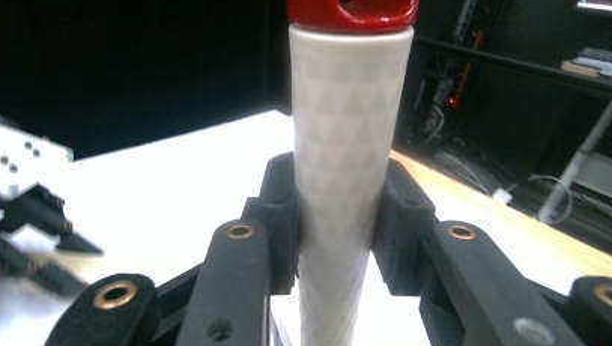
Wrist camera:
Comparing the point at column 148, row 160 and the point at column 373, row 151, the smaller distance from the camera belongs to the point at column 373, row 151.
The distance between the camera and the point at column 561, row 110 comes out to 4.7 ft.
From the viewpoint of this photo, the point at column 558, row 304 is 0.2 ft away.
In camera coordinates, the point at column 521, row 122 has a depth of 5.3 ft.
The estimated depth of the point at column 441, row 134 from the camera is 6.3 ft.
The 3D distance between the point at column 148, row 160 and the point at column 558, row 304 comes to 1.6 ft.
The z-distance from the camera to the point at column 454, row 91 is 6.2 ft.
